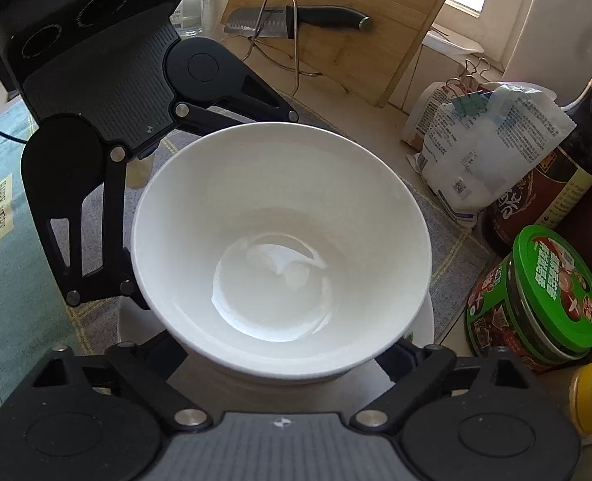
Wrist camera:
Camera-to-point at [91, 148] range? -> About 110 millimeters.
How far would I have to move to get from the point at [435, 141] to the point at [66, 43] in a straight line? -> About 295 millimeters.
Estimate the distance from the camera to the point at [123, 351]. -> About 82 millimeters.
hey which is further back, the point at [435, 141] or the point at [66, 43] -> The point at [435, 141].
how far away is the point at [91, 148] from the point at [311, 54] -> About 291 millimeters.
At what distance from the camera does the point at [363, 331] appear? -> About 100 millimeters.
Compute the depth of the point at [457, 51] in camera coordinates. -> About 267 millimeters.
Report the depth value at the point at [311, 54]. -> About 313 millimeters.
